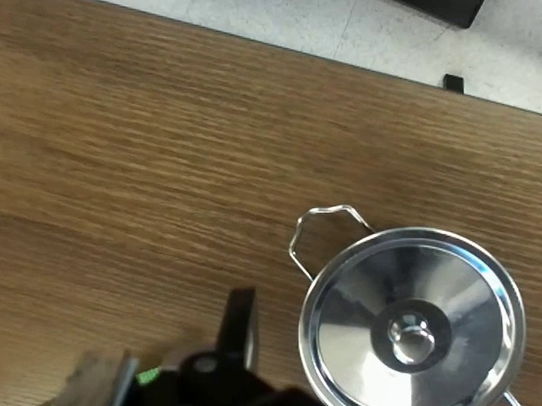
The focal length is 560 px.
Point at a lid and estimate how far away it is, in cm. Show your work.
Position in the image: (412, 317)
Edge pixels: (299, 339), (524, 316)
Apparent size = sqrt((524 - 299)^2 + (339 - 316)^2) = 226 px
True size ≈ 10.0 cm
Depth = focal length * true size / apparent size = 560 * 10.0 / 226 = 24.8 cm
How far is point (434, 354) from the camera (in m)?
0.254
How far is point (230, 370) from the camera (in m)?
0.113
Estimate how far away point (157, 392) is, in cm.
11.3
